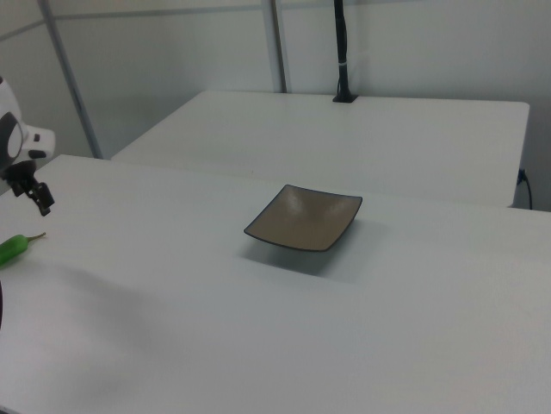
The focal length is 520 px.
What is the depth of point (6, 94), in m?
0.962
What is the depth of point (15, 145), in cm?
96.6
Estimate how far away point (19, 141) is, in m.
0.979
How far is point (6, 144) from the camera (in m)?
0.931
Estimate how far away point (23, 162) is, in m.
1.080
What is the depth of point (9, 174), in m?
1.084
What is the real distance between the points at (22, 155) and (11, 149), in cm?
10.5
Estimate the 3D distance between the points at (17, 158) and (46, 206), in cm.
13.6
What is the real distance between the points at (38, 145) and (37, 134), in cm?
2.9
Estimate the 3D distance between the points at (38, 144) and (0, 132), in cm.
13.4
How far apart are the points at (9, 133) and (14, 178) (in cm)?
18.3
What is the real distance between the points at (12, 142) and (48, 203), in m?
0.228
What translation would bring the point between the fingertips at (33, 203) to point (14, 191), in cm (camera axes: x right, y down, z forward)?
-4.0, -2.8, -0.8
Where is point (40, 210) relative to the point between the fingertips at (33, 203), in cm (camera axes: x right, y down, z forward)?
3.6, 1.6, -4.0
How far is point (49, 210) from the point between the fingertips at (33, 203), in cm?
5.8
